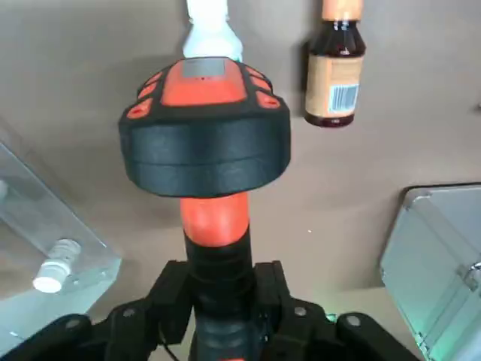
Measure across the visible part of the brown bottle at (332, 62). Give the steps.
Actual size ≈ 4.1 cm
Edge pixels: (309, 60), (361, 65)
Apparent size = √((361 − 309)² + (65 − 60)²) = 52 px
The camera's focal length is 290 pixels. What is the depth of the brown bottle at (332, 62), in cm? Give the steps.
Distance = focal length × actual size / apparent size = 290 × 4.1 / 52 = 22.9 cm
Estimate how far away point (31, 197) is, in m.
0.318
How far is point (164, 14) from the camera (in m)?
0.229
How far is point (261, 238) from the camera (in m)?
0.385
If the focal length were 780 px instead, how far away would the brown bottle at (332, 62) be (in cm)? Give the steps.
Distance = focal length × actual size / apparent size = 780 × 4.1 / 52 = 61.5 cm
